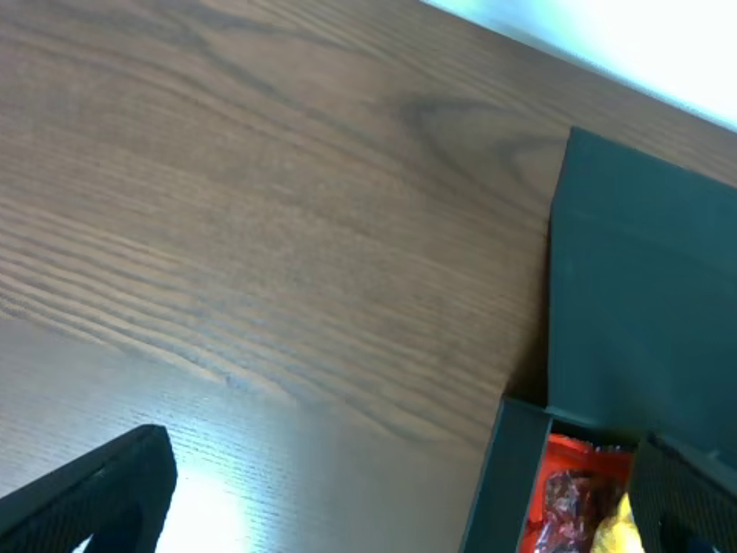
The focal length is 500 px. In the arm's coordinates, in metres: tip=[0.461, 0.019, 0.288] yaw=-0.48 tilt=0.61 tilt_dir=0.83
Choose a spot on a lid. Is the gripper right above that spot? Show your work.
Lid: at (659, 355)
Where the gripper would land: (328, 369)
Gap right in the image ≈ 0.244 m
Gap up in the image ≈ 0.013 m
Image right, in the arm's axes = (cos(yaw), sin(yaw)) = (cos(-0.48), sin(-0.48)) = (0.887, -0.462)
Image up, in the arm's axes = (-sin(yaw), cos(yaw)) = (0.462, 0.887)
Move = gap right × image right + gap up × image up = 0.244 × (0.887, -0.462) + 0.013 × (0.462, 0.887) = (0.222, -0.101) m
Goal = tip + move = (0.461, 0.019) + (0.222, -0.101) = (0.683, -0.082) m
Distance to move = √(0.222² + (-0.101)²) = 0.244 m
Lined up (within 0.02 m)? 0.244 ≥ 0.02, so no
